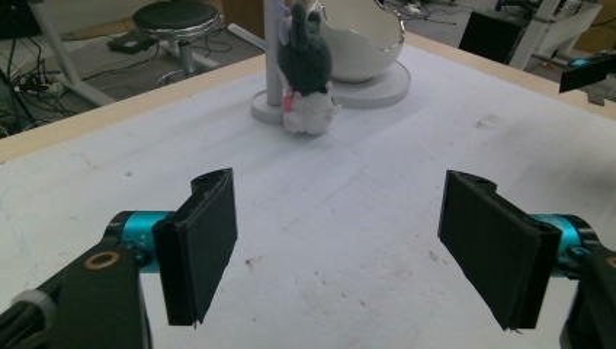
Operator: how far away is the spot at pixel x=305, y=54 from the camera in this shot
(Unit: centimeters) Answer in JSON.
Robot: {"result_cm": 30}
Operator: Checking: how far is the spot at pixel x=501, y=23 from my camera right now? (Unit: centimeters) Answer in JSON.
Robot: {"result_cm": 181}
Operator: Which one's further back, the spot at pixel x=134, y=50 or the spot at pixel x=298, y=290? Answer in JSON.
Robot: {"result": "spot at pixel x=134, y=50"}
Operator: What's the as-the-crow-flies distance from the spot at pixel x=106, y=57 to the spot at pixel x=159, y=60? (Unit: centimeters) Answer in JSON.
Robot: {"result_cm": 30}
